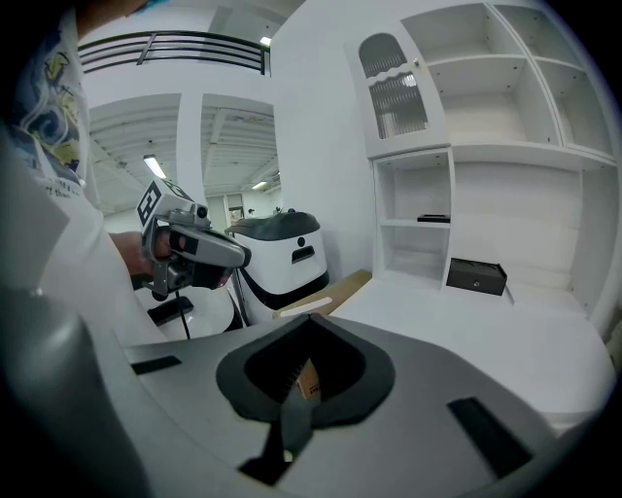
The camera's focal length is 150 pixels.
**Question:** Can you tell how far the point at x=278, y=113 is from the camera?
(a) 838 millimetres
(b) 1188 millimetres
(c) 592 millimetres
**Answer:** (b) 1188 millimetres

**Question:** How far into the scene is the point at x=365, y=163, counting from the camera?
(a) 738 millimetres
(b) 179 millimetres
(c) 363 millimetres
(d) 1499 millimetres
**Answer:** (a) 738 millimetres

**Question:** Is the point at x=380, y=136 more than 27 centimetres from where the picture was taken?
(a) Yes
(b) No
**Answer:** (a) Yes

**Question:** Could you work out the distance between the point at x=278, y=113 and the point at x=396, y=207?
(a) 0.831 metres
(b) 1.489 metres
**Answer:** (b) 1.489 metres

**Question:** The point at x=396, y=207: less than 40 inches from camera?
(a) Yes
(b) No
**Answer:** (a) Yes

